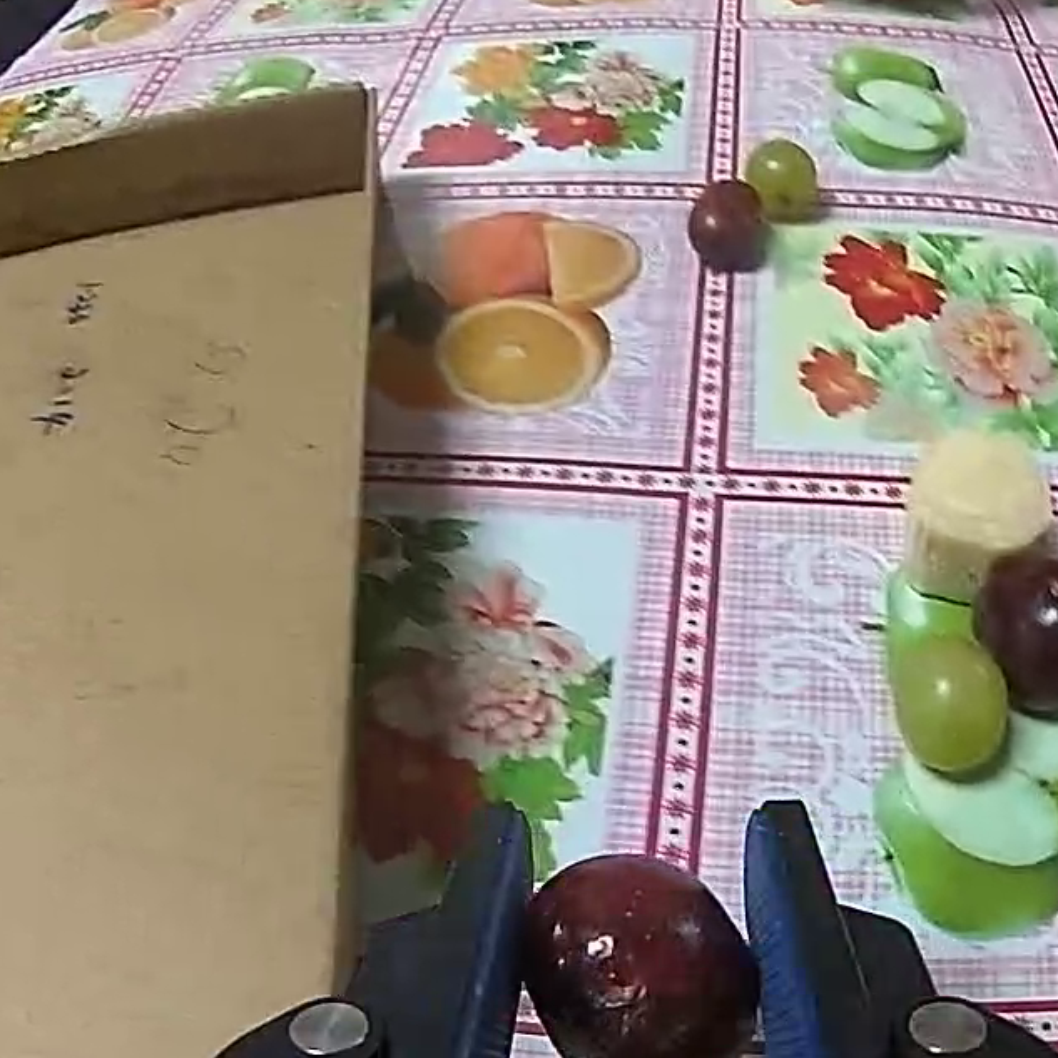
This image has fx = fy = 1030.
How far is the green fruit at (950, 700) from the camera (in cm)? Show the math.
Real size: about 2.7 cm
Opposite edges: (941, 636), (961, 776)
Size in pixels = sqrt((961 - 941)^2 + (776 - 636)^2) = 141 px
Depth = focal length * real size / size in pixels = 1030 * 2.7 / 141 = 19.7 cm
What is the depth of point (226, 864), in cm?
17.7
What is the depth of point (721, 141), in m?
0.328
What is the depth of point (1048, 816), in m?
0.182
